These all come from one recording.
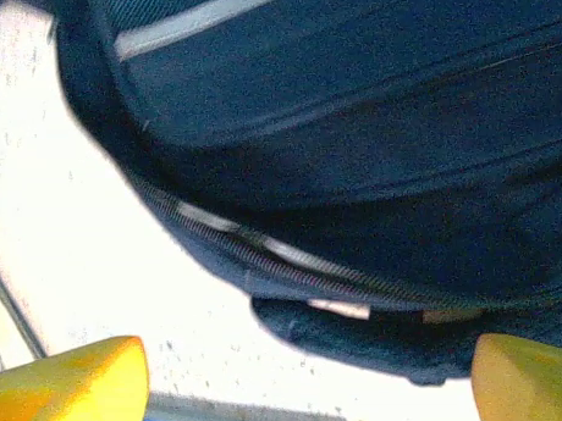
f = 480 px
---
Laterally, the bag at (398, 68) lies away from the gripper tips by 3 centimeters right.
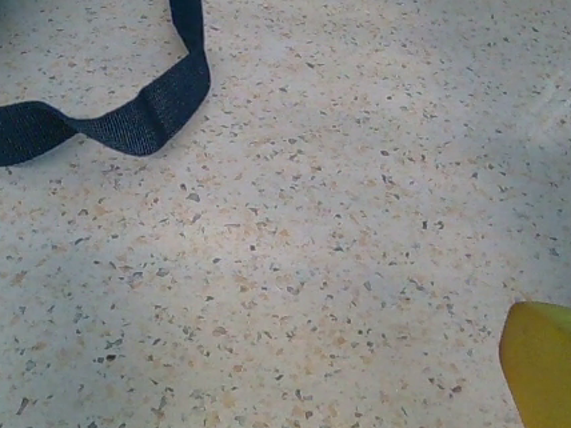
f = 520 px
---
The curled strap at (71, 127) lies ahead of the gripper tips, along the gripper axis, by 11 centimeters.
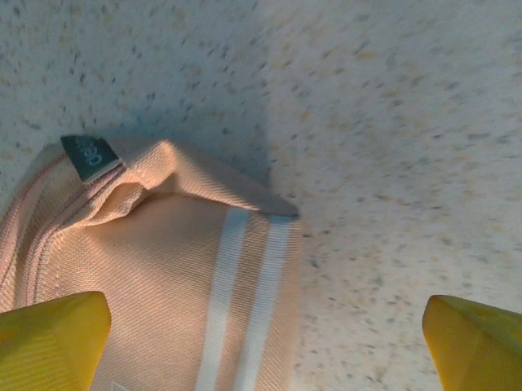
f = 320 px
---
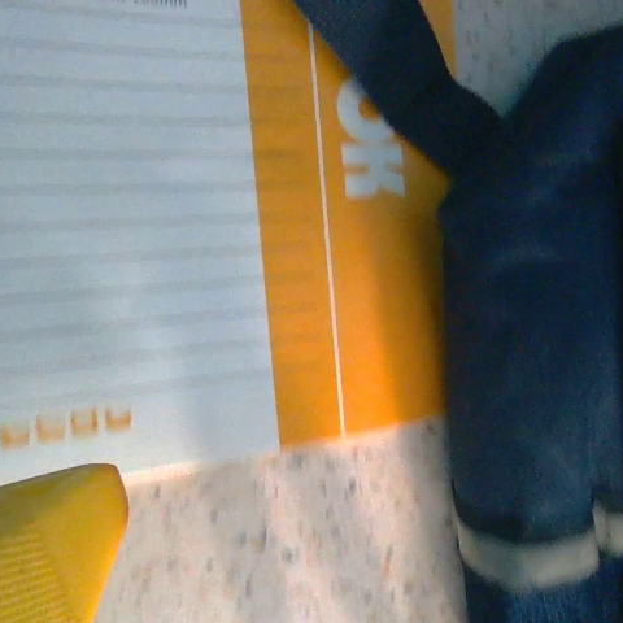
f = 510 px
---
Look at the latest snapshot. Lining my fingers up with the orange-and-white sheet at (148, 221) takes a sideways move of 6 centimeters left.
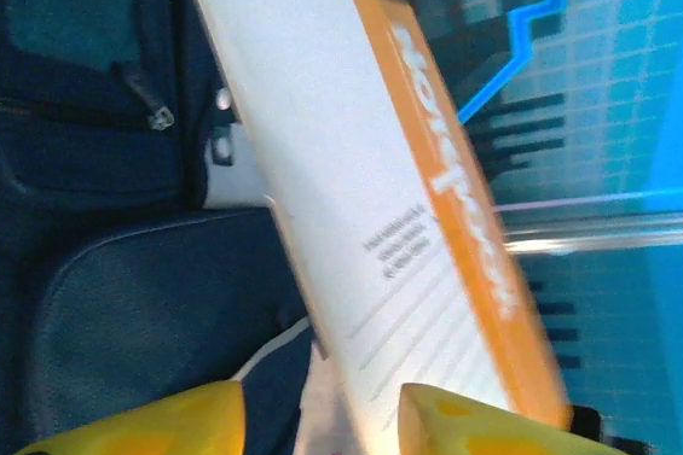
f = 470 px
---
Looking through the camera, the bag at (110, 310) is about 22 centimeters away.
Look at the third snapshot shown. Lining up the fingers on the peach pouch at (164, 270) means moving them 3 centimeters left and 0 centimeters up.
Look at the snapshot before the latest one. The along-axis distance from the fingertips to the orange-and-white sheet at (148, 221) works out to 5 centimeters.
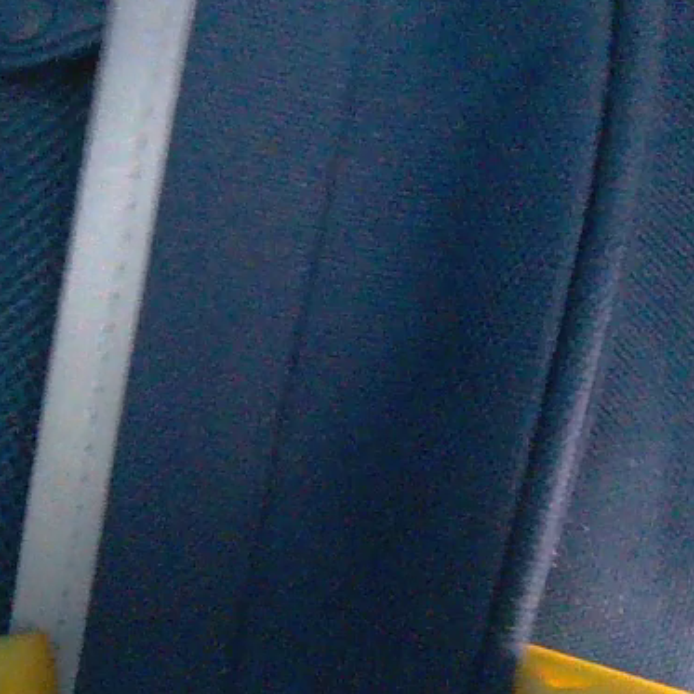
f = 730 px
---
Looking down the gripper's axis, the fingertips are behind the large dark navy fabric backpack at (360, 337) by 2 centimeters.
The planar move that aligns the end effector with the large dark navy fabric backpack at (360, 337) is 1 centimeter right and 4 centimeters up.
